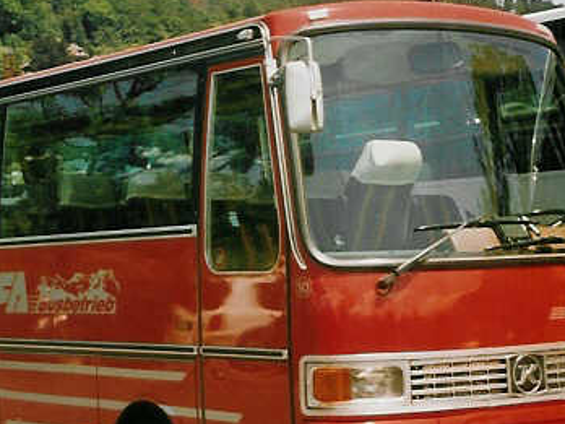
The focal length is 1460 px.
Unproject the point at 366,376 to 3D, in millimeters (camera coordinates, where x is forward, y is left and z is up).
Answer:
(7659, -435, -853)

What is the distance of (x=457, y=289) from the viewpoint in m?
7.95

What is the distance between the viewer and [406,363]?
305 inches

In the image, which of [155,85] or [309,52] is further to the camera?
[155,85]

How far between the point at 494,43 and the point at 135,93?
2409mm

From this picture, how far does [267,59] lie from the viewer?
8260mm

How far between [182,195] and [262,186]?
0.90 metres

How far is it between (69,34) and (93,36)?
1396 cm

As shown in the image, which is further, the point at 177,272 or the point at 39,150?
the point at 39,150

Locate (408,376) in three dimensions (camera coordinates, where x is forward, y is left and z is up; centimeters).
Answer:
(774, -66, -86)

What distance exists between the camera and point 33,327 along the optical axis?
10.4m

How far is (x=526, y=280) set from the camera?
325 inches

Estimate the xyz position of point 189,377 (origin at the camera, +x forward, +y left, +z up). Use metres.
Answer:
(8.72, 0.56, -0.98)

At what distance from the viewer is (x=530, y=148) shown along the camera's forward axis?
8.61 m

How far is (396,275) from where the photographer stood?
778 centimetres

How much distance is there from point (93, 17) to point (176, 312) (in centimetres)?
4532

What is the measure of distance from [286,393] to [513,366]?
1.29 metres

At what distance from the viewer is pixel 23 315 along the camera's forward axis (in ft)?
34.7

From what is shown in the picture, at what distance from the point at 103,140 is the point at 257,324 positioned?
233 centimetres

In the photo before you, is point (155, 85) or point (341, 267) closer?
point (341, 267)

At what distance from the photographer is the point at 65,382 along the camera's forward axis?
10.0 metres
